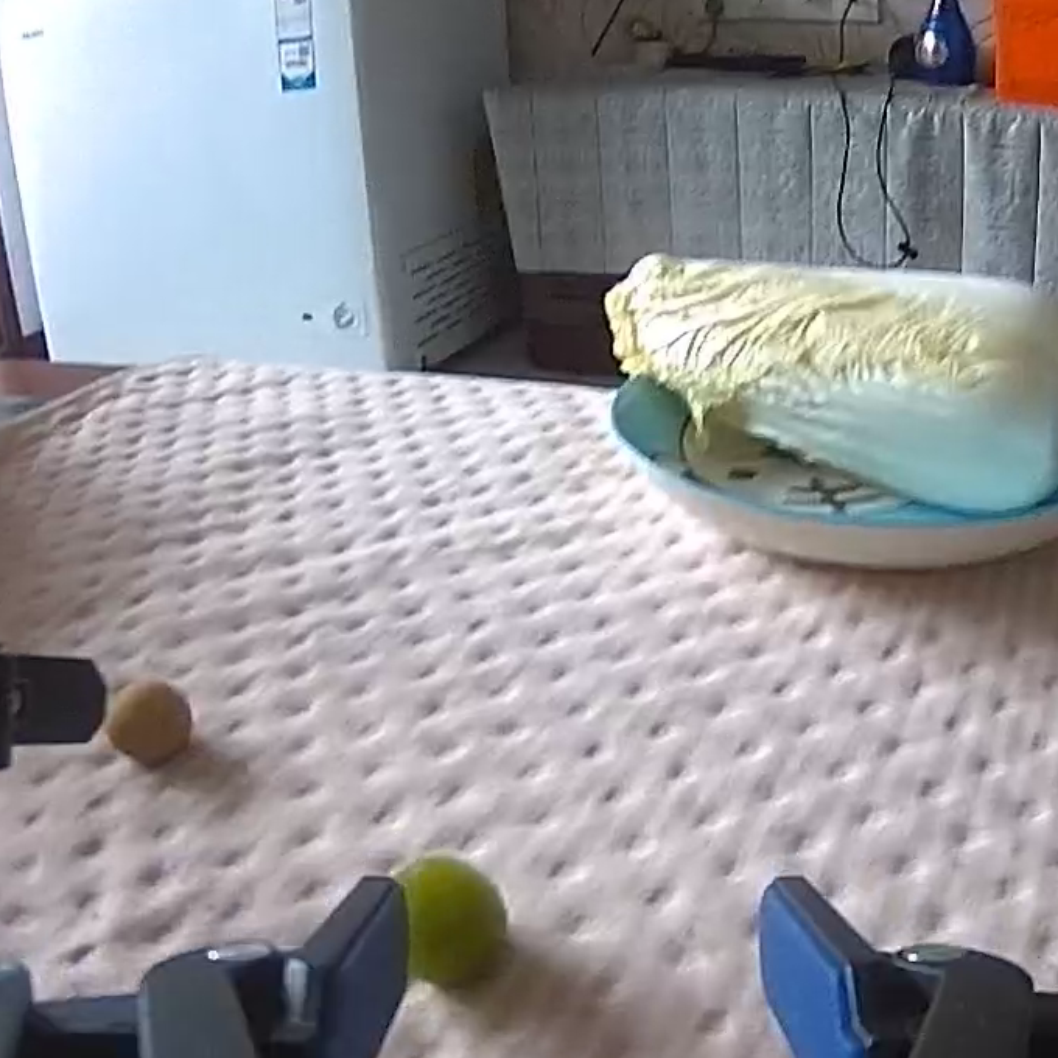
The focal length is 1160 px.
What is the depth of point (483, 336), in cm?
212.7
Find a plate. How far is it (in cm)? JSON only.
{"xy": [802, 517], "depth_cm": 35.8}
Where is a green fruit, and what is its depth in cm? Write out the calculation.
Location: (456, 910)
Endpoints: (447, 856), (463, 986)
Apparent span = √((463 - 447)² + (986 - 856)²) = 131 px
Real span ≈ 2.8 cm
Depth = focal length × real span / apparent span = 1160 × 2.8 / 131 = 24.8 cm
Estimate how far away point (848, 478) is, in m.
0.439
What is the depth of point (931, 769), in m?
0.292
